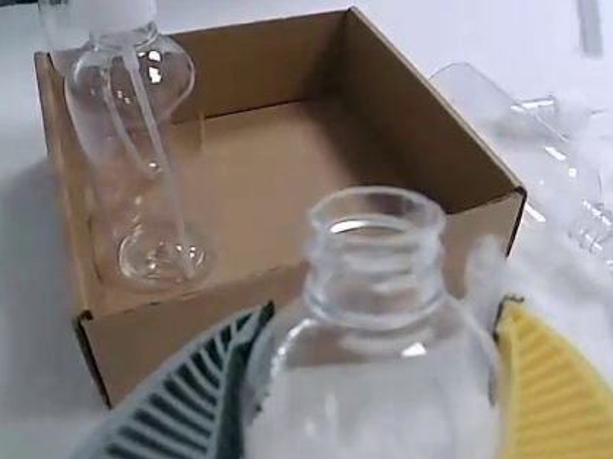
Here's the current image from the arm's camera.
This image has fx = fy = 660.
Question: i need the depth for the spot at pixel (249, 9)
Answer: It's about 48.6 cm away.

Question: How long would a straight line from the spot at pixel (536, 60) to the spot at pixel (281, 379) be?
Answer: It comes to 37.0 cm.

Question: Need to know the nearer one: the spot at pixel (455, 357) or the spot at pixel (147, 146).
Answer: It's the spot at pixel (455, 357).

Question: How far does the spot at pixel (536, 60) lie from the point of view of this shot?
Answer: Approximately 42.0 cm.

